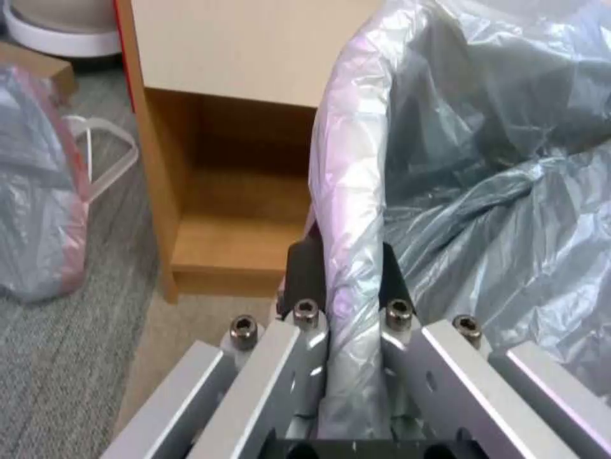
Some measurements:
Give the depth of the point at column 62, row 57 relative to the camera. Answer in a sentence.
Looking through the camera, the point at column 62, row 57 is about 830 millimeters away.
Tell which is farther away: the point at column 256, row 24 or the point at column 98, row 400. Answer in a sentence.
Of the point at column 256, row 24 and the point at column 98, row 400, the more remote from the camera is the point at column 98, row 400.
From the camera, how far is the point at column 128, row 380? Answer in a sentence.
Along the camera's viewing axis, the point at column 128, row 380 is 429 millimeters out.
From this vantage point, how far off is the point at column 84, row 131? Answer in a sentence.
The camera depth at the point at column 84, row 131 is 708 millimeters.
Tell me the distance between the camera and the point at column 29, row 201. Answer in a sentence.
The point at column 29, row 201 has a depth from the camera of 448 millimeters.
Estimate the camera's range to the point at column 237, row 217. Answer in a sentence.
The estimated depth of the point at column 237, row 217 from the camera is 547 millimeters.
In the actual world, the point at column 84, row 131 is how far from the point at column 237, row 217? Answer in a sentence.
A string stretched from the point at column 84, row 131 to the point at column 237, row 217 would measure 446 millimeters.
